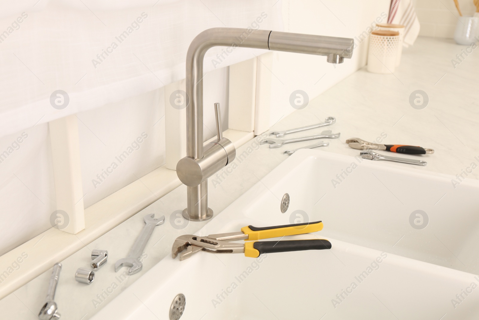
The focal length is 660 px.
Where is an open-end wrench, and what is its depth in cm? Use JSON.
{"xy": [303, 138], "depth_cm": 143.0}
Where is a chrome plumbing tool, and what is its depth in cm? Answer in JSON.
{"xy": [250, 247], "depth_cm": 97.6}
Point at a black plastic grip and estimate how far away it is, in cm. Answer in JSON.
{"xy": [291, 245], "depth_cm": 99.9}
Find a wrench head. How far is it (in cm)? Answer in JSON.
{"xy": [184, 247], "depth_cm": 95.8}
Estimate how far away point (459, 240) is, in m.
1.241
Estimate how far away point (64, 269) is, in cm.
94.4
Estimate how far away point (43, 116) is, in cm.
85.6
